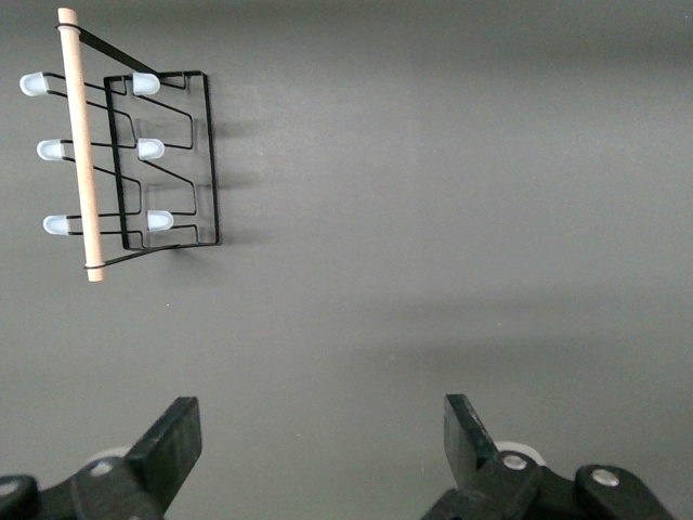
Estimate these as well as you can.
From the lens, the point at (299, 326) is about 595 mm away.
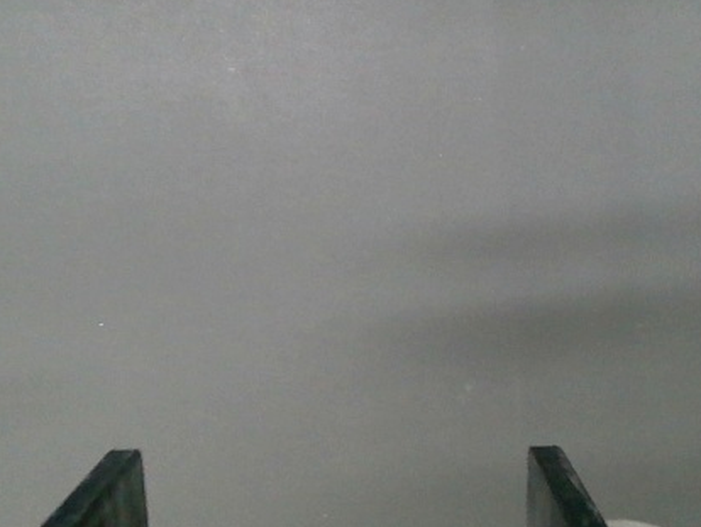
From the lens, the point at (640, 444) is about 580 mm away.
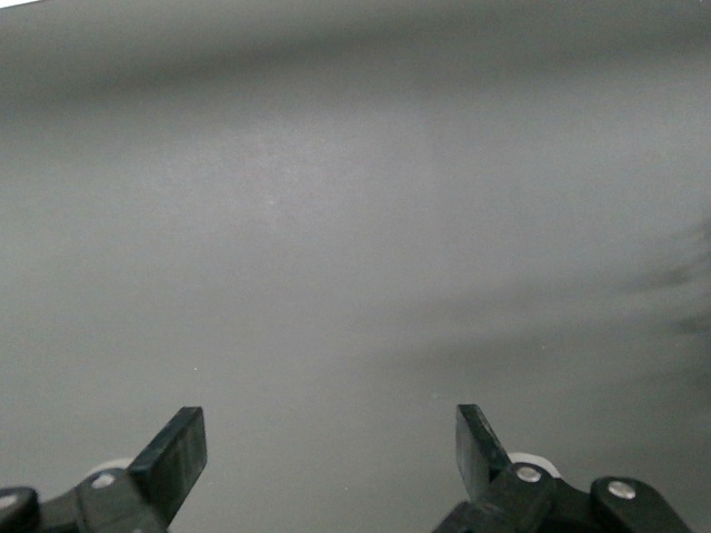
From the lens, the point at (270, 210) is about 557 mm away.
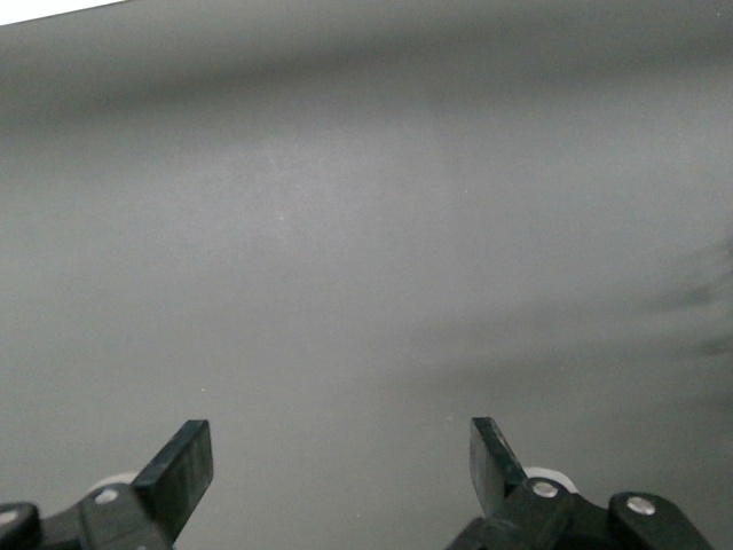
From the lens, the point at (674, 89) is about 525 mm away.
